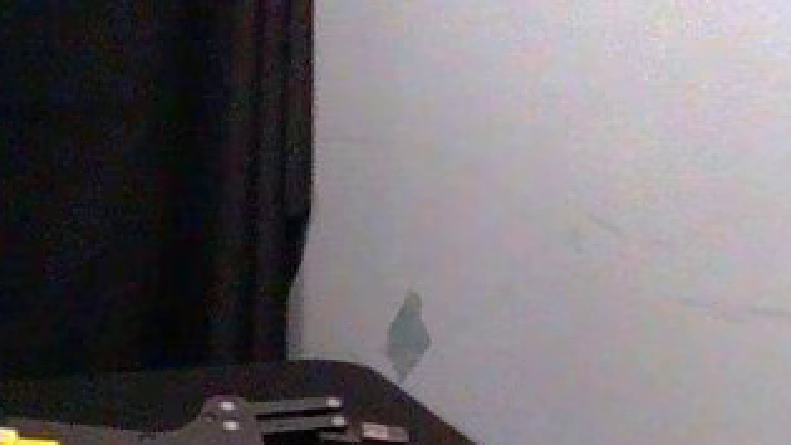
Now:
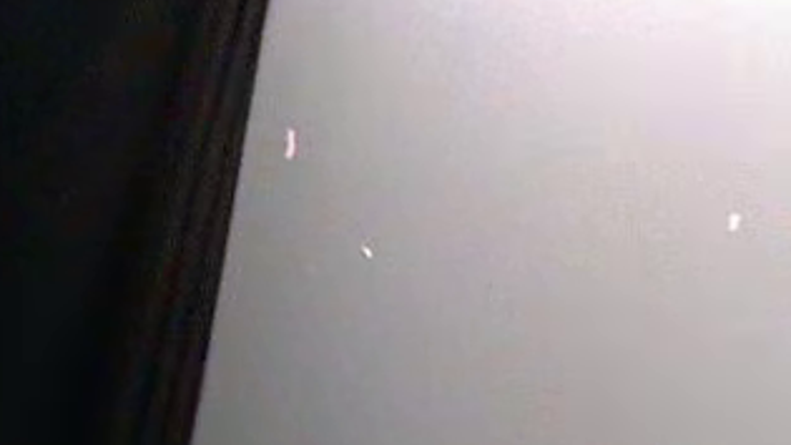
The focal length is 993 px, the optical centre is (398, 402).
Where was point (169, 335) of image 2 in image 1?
[267, 71]
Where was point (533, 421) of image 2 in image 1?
[738, 31]
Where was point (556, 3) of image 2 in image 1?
out of view
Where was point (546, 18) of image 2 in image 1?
out of view
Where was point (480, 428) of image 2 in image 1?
[664, 64]
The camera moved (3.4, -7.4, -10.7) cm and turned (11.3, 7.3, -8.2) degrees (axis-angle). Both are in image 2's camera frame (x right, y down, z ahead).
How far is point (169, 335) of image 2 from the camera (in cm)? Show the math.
In image 1: (267, 71)
Lens distortion: small
With the camera's turn undone = (267, 71) rotated by (-11.3, -7.3, 8.2) degrees = (179, 249)
Disparity in y = 249 - 335 = -86 px
Pixels from centre = 249 - 402 = -153 px
Depth = (focal length * move down - pixels from centre * move ahead) / disparity = (993 * (-7.4) - (-153) * (-10.7)) / (-86) = (-7348.2 - 1637.1) / (-86) = -8985.3 / (-86) = 104.5 cm
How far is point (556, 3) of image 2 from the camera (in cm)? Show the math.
In image 1: out of view, so can't triangulate
Estimated depth ~ 66.7 cm
